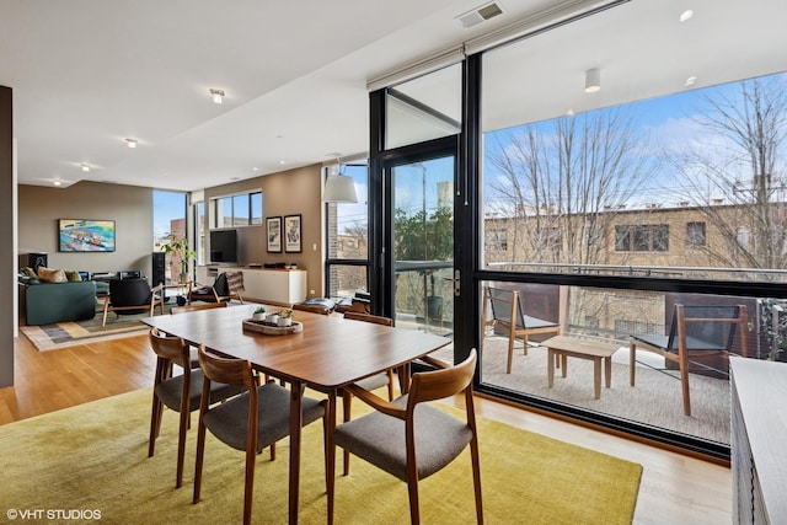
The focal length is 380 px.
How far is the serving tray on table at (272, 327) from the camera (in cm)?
214.3
